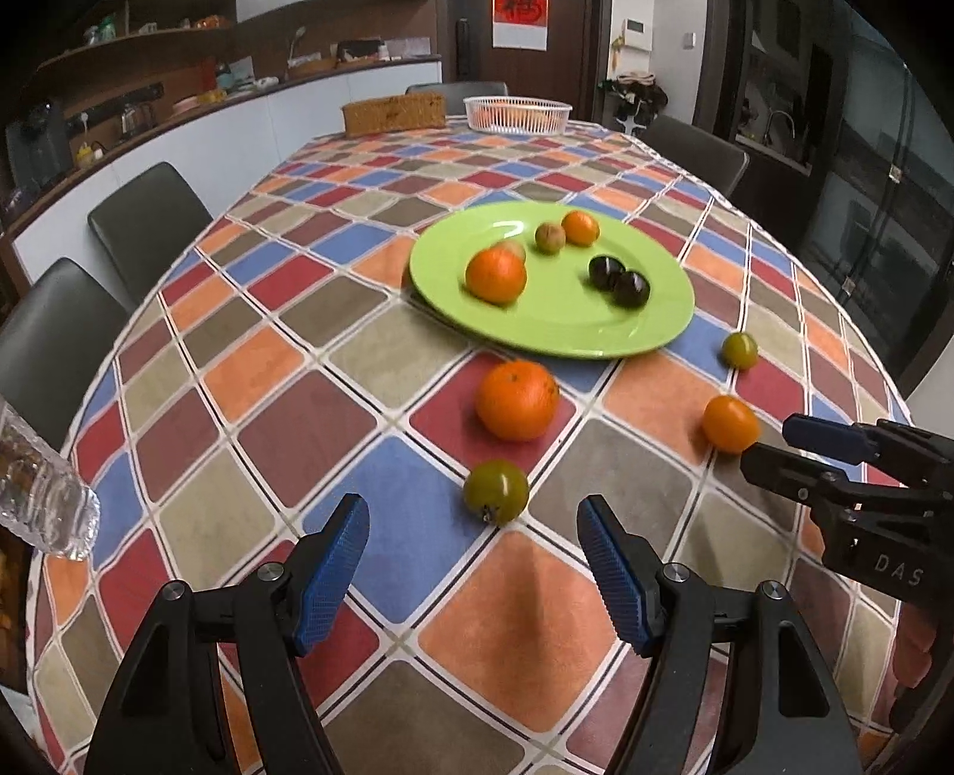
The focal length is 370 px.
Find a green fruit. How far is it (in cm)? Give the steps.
Location: (496, 491)
Opposite edges: (468, 474), (525, 508)
Span in pixels = sqrt((525 - 468)**2 + (508 - 474)**2) = 66 px
Actual span ~ 2.8 cm
Depth = focal length * actual span / span in pixels = 370 * 2.8 / 66 = 15.7 cm
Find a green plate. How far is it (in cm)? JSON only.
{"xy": [554, 333], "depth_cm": 20.8}
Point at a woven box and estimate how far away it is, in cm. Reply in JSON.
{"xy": [393, 117], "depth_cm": 66.8}
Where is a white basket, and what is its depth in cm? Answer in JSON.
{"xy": [517, 113], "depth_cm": 61.6}
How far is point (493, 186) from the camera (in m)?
0.405
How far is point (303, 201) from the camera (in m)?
0.410
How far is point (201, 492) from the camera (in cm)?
16.2
